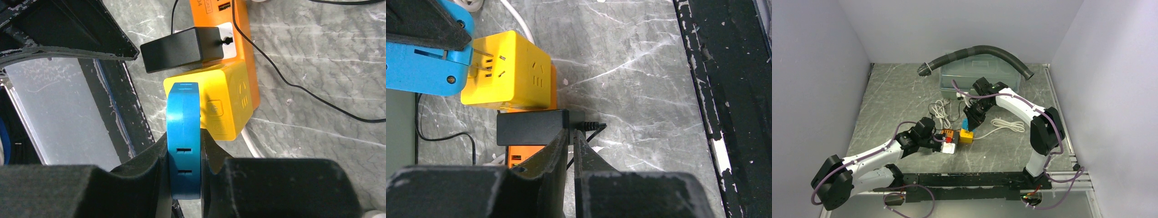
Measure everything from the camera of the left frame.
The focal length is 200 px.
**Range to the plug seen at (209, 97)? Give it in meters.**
Close to 0.157 m.

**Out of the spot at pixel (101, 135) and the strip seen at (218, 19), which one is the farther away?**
The spot at pixel (101, 135), it's more distant.

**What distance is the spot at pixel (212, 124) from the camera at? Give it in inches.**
Depth: 6.4 in.

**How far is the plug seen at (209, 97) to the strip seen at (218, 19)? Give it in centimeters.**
Somewhere around 8.9 cm.

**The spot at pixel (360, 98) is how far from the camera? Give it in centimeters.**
18.2 cm, roughly.

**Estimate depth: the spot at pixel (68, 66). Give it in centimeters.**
Looks like 40.4 cm.

